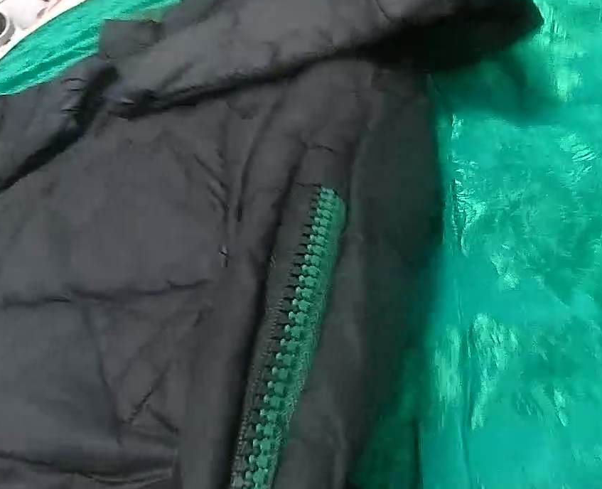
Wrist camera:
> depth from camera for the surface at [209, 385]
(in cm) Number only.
10.1
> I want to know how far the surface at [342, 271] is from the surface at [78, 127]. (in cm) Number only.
34.5
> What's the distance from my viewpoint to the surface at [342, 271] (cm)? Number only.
14.0
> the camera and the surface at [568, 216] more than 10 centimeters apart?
Yes
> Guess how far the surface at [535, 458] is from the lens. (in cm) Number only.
13.0
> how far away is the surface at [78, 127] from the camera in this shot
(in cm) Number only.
37.3
